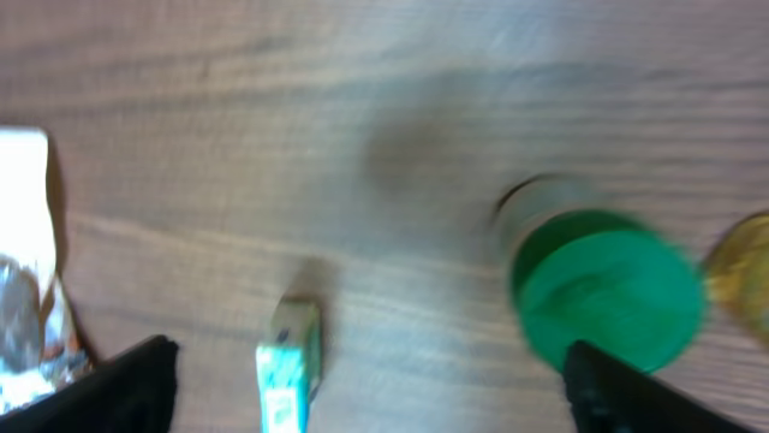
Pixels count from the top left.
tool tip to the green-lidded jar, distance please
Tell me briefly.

I'd put it at 3.8 in.

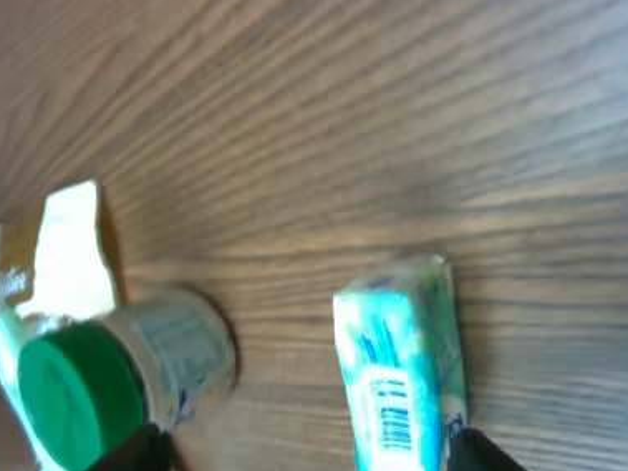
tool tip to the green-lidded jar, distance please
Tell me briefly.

I'd put it at 6.5 in.

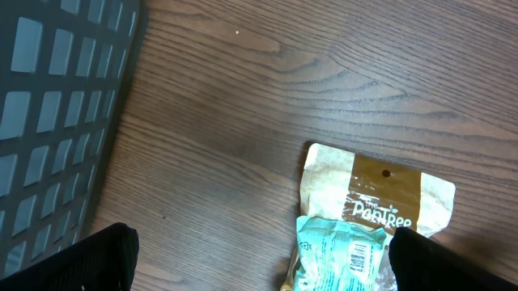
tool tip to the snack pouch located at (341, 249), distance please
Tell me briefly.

I'd put it at 6.7 in.

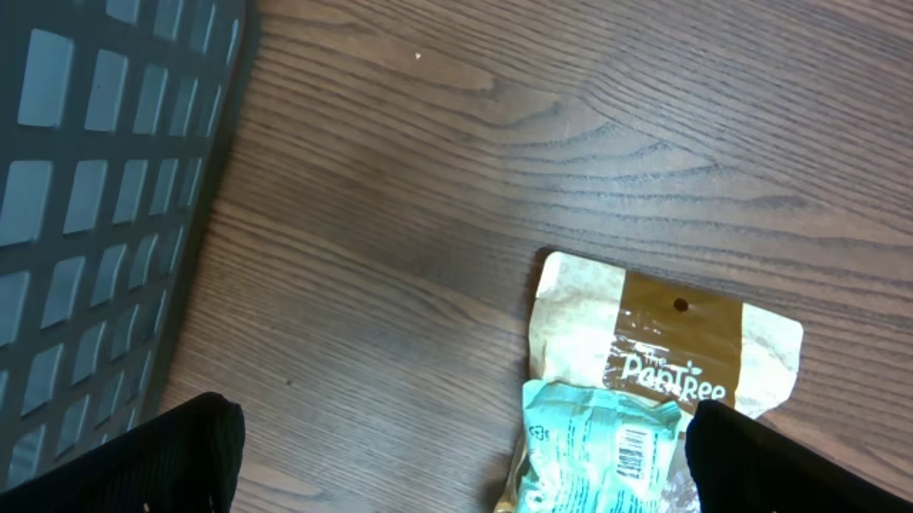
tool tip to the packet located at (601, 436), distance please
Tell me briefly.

I'd put it at 6.6 in.

